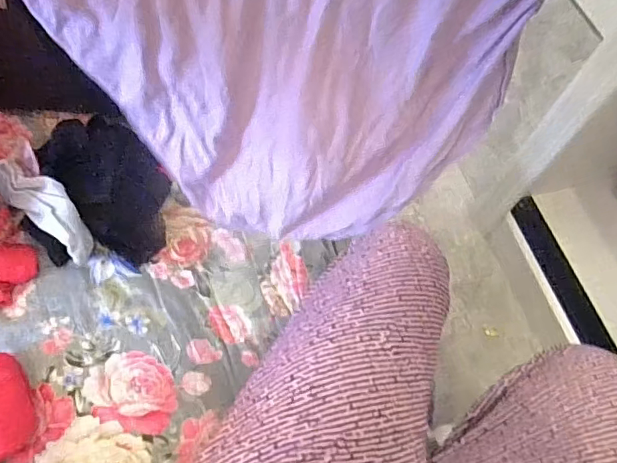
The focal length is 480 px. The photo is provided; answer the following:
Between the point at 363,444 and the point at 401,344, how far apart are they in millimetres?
101

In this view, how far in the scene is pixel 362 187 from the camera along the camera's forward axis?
45.2 cm

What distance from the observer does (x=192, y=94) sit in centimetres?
36.9

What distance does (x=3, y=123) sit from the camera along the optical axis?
0.605m

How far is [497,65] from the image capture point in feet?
1.225

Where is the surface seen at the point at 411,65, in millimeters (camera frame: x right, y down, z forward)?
(76, -123, 361)

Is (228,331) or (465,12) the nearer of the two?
(465,12)

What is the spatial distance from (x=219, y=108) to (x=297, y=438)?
27.9 cm

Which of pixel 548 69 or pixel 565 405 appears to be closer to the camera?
pixel 565 405

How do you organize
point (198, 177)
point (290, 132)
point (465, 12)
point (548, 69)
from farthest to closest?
point (548, 69) → point (198, 177) → point (290, 132) → point (465, 12)

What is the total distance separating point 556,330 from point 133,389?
798mm

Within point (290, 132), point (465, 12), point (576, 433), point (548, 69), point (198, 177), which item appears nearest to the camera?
point (465, 12)

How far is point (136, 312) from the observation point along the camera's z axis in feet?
1.717

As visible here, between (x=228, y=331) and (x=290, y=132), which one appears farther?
(x=228, y=331)

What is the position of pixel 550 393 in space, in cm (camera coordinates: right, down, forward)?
(25.7, 17.3, 53.4)

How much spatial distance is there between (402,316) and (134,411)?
11.39 inches

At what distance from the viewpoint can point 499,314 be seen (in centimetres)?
104.2

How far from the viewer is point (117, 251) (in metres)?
0.546

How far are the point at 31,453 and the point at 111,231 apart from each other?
237 millimetres

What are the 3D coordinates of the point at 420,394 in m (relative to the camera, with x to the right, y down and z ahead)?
(0.108, 0.158, 0.479)

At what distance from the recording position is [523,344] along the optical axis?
39.70 inches

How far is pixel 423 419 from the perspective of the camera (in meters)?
0.477

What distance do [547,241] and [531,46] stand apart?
747 millimetres
